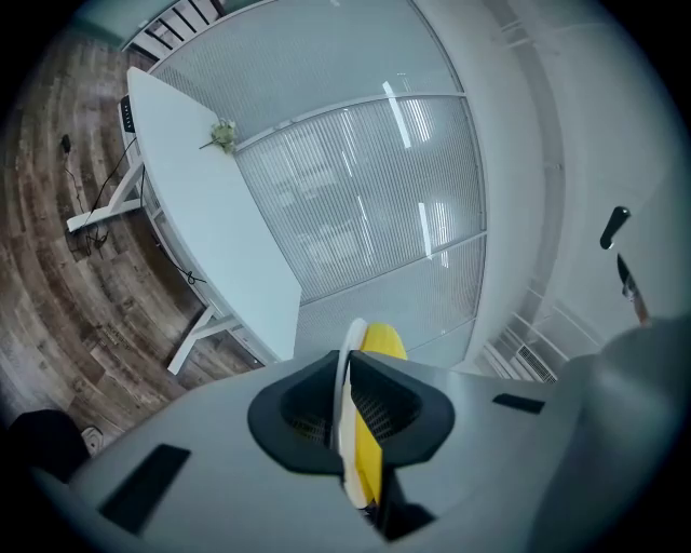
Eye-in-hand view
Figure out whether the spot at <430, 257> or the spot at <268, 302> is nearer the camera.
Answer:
Going with the spot at <268, 302>.
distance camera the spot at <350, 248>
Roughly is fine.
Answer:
Roughly 111 cm.
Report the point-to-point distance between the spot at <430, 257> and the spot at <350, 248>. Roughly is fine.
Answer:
About 67 cm.
